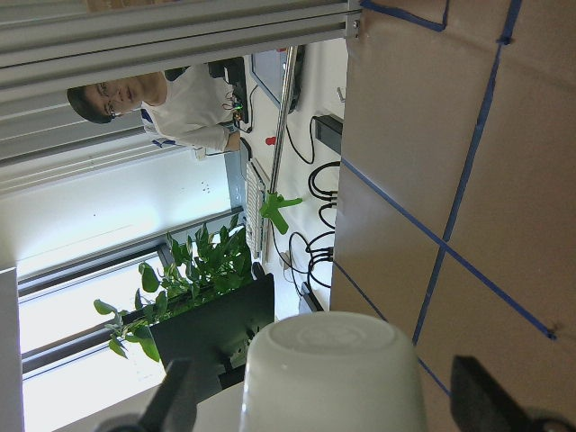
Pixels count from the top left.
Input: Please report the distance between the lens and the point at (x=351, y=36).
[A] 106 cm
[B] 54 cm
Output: [B]
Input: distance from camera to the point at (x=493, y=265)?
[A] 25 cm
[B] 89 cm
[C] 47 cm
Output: [C]
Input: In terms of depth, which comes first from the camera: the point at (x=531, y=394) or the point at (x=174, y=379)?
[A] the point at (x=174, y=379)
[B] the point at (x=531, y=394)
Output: [A]
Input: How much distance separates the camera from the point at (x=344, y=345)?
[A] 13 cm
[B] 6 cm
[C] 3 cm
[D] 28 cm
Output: [A]
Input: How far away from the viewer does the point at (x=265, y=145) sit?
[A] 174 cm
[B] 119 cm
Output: [B]
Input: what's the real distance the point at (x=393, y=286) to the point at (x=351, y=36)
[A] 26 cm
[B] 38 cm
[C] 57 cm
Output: [B]
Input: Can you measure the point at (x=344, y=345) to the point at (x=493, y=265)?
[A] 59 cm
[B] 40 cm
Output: [B]
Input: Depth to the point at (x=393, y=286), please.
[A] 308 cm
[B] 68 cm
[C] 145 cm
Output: [B]
